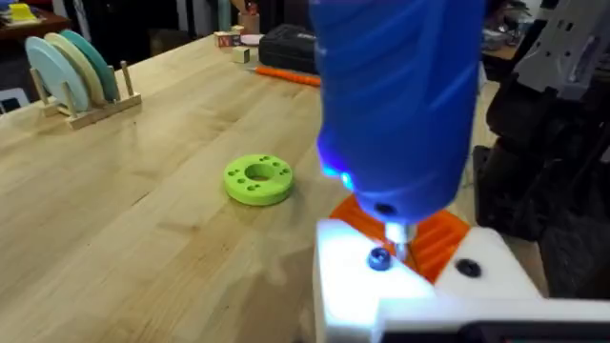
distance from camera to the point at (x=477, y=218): 431 millimetres
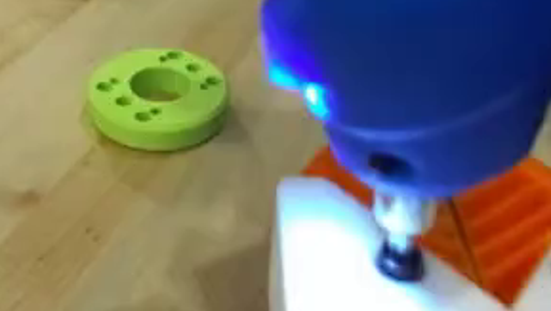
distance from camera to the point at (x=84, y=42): 494 millimetres
